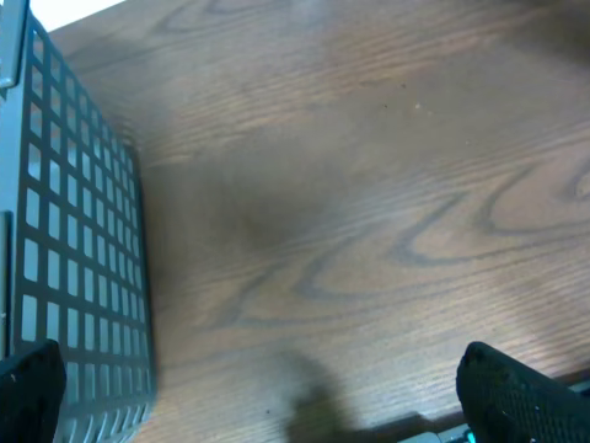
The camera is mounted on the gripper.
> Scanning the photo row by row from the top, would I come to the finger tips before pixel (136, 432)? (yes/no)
Yes.
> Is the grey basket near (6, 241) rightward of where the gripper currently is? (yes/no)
no
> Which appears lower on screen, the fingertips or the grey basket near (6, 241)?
The fingertips.
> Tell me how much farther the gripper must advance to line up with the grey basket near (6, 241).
Roughly 10.7 cm.
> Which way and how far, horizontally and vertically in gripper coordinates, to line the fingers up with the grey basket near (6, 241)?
13.1 cm left, 2.6 cm down.
